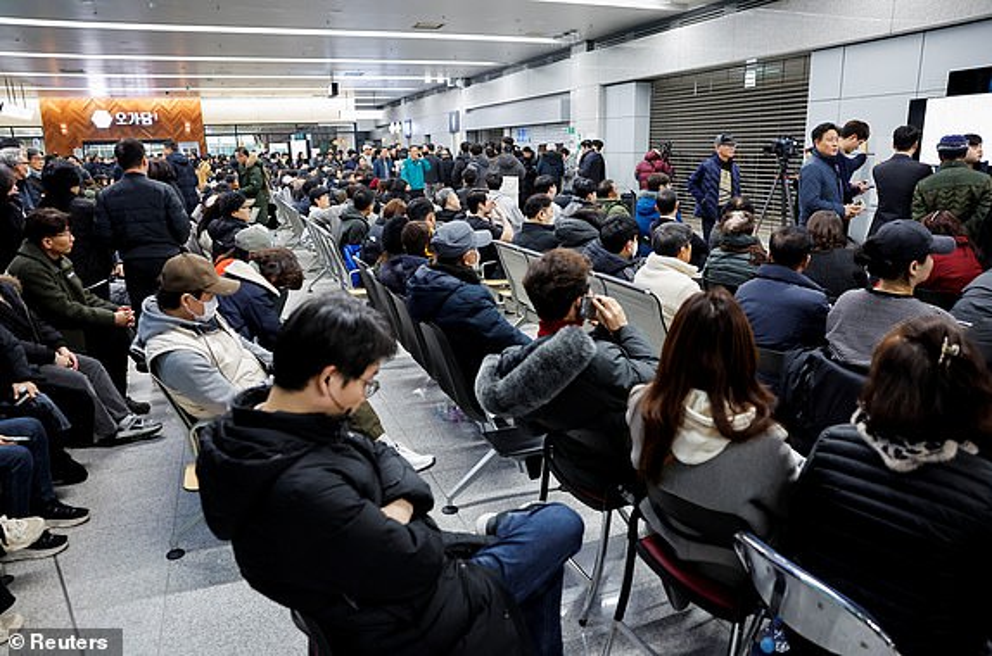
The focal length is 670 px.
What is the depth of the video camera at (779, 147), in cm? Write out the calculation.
Edges: (762, 147), (801, 147)
True span ≈ 36.7 cm
Apparent span = 801 − 762 = 39 px
Distance from the camera = focal length × true span ÷ apparent span = 670 × 36.7 ÷ 39 = 630.5 cm
